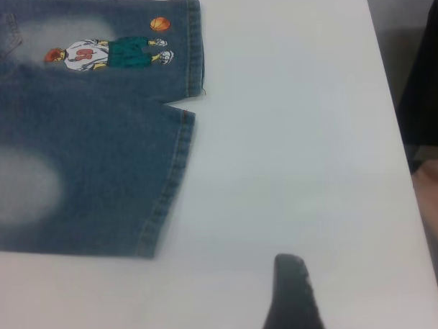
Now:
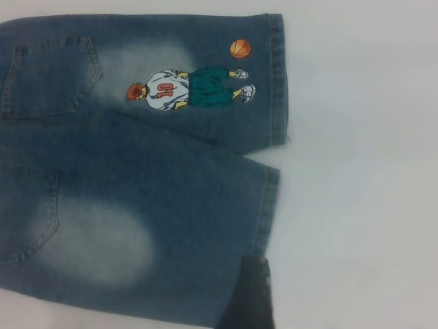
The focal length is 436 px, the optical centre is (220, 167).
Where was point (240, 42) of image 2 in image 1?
[160, 19]
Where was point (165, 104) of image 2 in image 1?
[84, 66]
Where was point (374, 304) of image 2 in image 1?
[286, 223]
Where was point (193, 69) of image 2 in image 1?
[113, 38]
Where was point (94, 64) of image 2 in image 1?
[14, 34]
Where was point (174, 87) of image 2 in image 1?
[93, 52]
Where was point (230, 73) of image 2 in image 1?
[149, 42]
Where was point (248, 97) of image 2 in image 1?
[166, 60]
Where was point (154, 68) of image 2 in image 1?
[74, 37]
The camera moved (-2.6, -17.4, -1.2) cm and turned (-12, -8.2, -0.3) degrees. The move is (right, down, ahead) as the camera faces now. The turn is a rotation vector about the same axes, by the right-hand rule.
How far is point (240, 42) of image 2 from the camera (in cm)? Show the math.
In image 1: (160, 19)
Lens distortion: small
Corrected for the turn = (160, 19) rotated by (12, 8.2, 0.3) degrees = (221, -91)
Shift in y = -91 - 42 = -133 px
Pixels from centre = -91 - 167 = -258 px
Depth = (focal length * move down - pixels from centre * move ahead) / shift = (436 * (-17.4) - (-258) * (-1.2)) / (-133) = (-7586.4 - 309.6) / (-133) = -7896 / (-133) = 59.4 cm
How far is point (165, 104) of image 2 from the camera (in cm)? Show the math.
In image 1: (84, 66)
Lens distortion: small
Corrected for the turn = (84, 66) rotated by (12, 8.2, 0.3) degrees = (144, -32)
Shift in y = -32 - 104 = -136 px
Pixels from centre = -32 - 167 = -199 px
Depth = (focal length * move down - pixels from centre * move ahead) / shift = (436 * (-17.4) - (-199) * (-1.2)) / (-136) = (-7586.4 - 238.8) / (-136) = -7825.2 / (-136) = 57.5 cm
